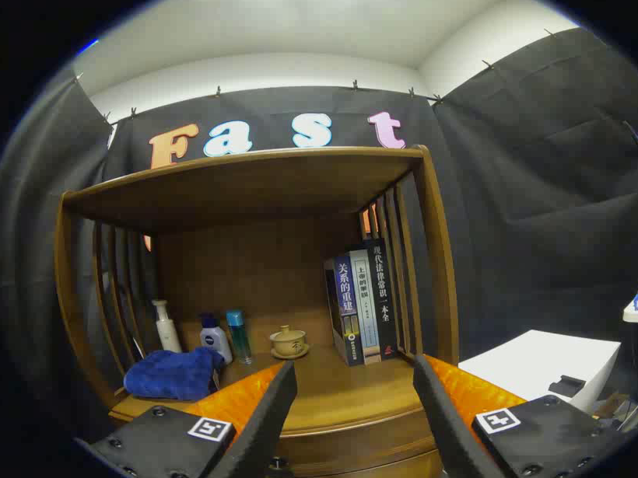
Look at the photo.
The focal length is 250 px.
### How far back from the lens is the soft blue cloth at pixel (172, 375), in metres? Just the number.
0.334

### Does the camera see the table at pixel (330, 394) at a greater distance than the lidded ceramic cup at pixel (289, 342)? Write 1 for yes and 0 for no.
0

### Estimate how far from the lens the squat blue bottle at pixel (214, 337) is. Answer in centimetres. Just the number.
52.1

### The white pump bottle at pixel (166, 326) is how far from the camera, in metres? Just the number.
0.504

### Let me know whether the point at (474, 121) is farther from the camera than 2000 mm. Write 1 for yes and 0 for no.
0

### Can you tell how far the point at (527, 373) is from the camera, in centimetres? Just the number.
39.4

